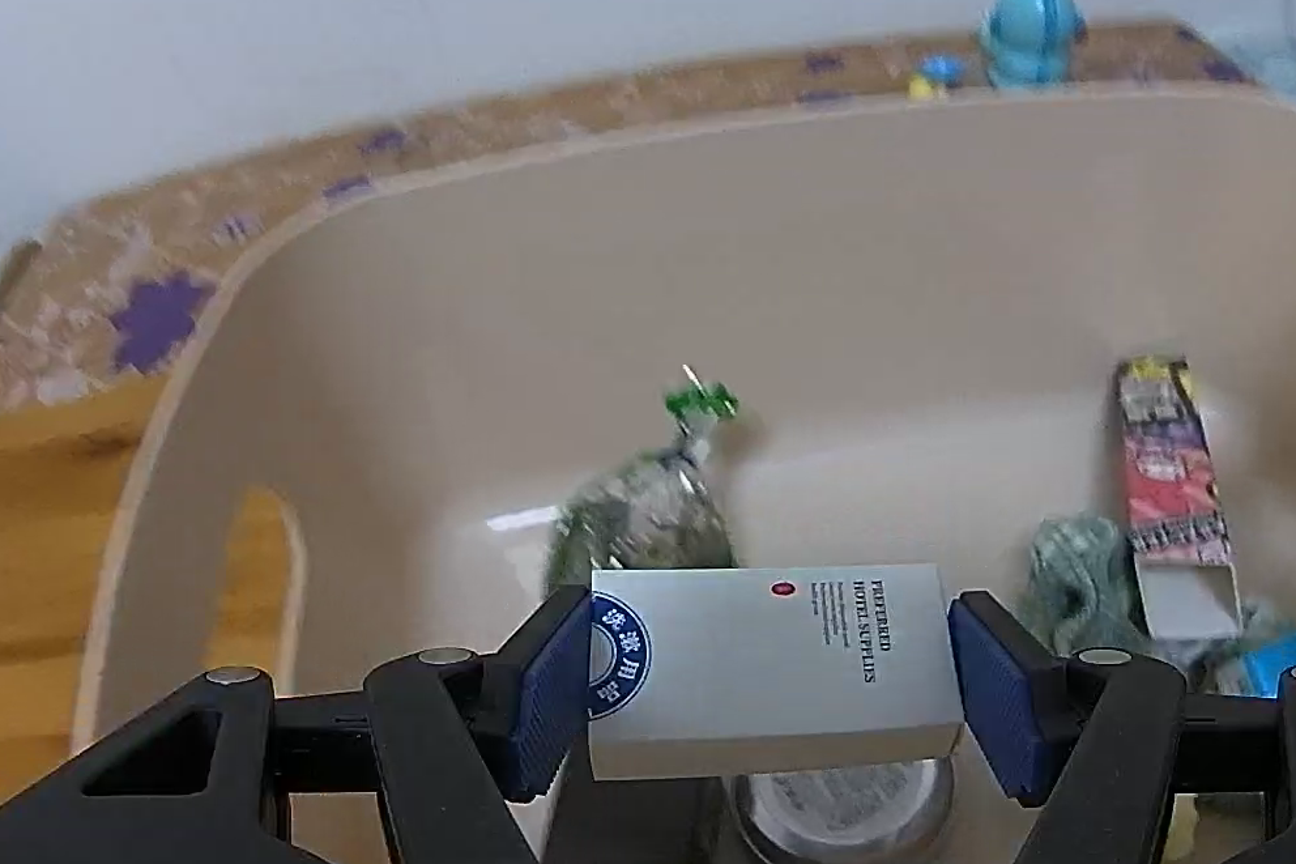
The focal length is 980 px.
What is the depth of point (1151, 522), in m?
0.223
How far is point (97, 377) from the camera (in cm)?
36.2
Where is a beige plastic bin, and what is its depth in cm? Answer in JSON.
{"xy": [651, 228], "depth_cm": 24.7}
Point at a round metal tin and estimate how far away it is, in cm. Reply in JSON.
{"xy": [847, 811], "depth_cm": 19.3}
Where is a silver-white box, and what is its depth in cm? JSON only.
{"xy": [775, 660], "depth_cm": 14.3}
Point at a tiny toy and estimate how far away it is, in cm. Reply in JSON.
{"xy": [1034, 34], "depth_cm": 46.9}
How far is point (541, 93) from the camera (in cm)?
52.3
